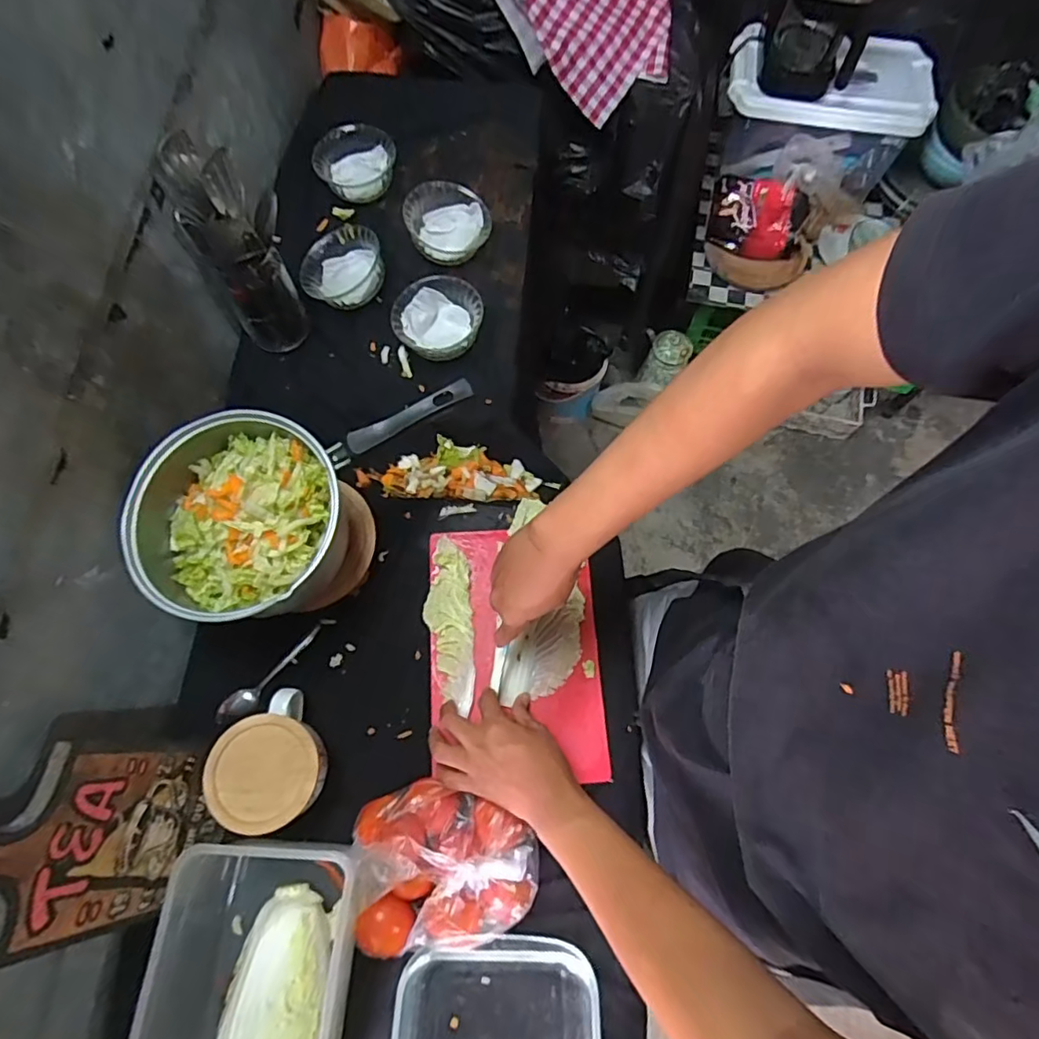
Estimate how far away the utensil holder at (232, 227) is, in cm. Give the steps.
Endpoints: (184, 130), (272, 353)
Physical size ~ 26.2 cm
Apparent size = sqrt((272 - 184)**2 + (353 - 130)**2) = 240 px
Focal length ~ 570 px
Depth = focal length * physical size / apparent size = 570 * 26.2 / 240 = 62.2 cm
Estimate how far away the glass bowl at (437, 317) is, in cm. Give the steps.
Endpoints: (390, 316), (483, 316)
Physical size ~ 11.6 cm
Apparent size = 483 - 390 = 93 px
Depth = focal length * physical size / apparent size = 570 * 11.6 / 93 = 71.1 cm
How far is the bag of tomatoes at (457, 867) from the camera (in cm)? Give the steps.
Endpoints: (359, 865), (539, 865)
Physical size ~ 16.7 cm
Apparent size = 539 - 359 = 180 px
Depth = focal length * physical size / apparent size = 570 * 16.7 / 180 = 52.9 cm
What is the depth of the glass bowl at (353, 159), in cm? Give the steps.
Endpoints: (311, 160), (395, 160)
Physical size ~ 11.5 cm
Apparent size = 395 - 311 = 84 px
Depth = focal length * physical size / apparent size = 570 * 11.5 / 84 = 78.0 cm
